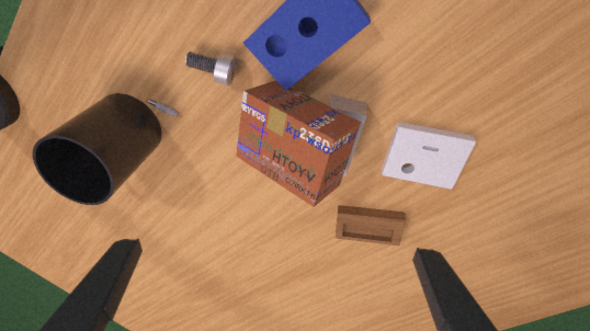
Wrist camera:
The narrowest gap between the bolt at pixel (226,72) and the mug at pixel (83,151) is 8.7 cm.
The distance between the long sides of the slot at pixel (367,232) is 2.2 cm.
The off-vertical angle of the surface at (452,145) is 90°.
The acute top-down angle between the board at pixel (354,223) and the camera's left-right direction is 0°.
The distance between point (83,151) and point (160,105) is 10.7 cm.
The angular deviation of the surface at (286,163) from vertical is 62°.
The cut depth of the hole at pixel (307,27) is 2.2 cm.
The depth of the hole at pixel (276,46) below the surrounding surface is 1.2 cm.
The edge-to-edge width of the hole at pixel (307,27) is 1.7 cm.
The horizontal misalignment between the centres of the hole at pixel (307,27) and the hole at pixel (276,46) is 3.3 cm.
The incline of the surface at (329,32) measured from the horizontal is 0°.
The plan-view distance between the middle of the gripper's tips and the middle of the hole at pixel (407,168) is 15.7 cm.
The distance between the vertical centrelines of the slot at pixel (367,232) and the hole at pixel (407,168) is 10.4 cm.
